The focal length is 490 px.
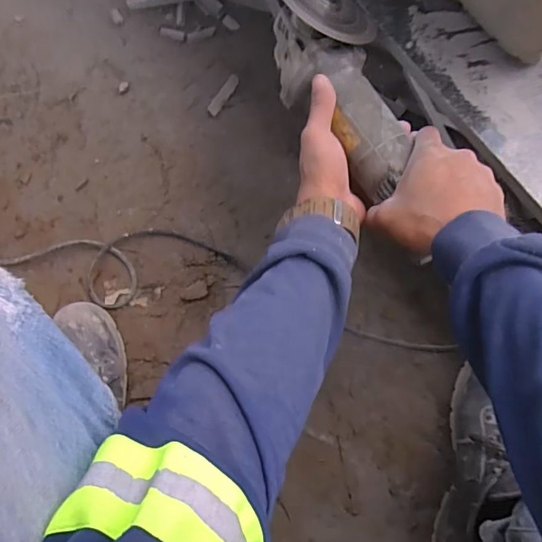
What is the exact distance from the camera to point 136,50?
0.752 m

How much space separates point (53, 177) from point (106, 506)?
617mm

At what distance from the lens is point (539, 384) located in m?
0.274

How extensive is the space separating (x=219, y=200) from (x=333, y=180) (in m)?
0.326

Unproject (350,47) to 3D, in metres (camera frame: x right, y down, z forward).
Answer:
(0.069, -0.196, 0.436)

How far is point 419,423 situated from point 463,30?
0.453 m

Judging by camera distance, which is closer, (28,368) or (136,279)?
(28,368)

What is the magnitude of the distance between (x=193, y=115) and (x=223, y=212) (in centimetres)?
15.3

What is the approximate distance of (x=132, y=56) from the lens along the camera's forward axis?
750 millimetres

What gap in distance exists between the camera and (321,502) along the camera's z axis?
2.032ft

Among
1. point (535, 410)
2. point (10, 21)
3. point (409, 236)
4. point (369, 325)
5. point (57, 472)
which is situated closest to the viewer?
point (57, 472)

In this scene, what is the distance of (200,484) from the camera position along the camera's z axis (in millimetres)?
233

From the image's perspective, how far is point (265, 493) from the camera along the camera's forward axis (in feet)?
0.919

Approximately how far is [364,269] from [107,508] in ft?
1.704

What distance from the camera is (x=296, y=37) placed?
1.471 feet

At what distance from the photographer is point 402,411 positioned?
0.643 meters

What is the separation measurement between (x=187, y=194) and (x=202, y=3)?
0.994 feet

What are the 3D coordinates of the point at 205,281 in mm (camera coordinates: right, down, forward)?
(-93, 14, 688)

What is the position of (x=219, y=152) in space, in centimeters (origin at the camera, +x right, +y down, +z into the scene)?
(-7.5, -17.3, 71.3)

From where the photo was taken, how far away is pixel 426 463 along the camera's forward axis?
62.2 centimetres

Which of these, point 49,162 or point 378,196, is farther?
point 49,162

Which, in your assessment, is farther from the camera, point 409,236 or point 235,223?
point 235,223

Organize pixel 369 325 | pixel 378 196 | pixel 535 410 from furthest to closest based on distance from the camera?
pixel 369 325, pixel 378 196, pixel 535 410
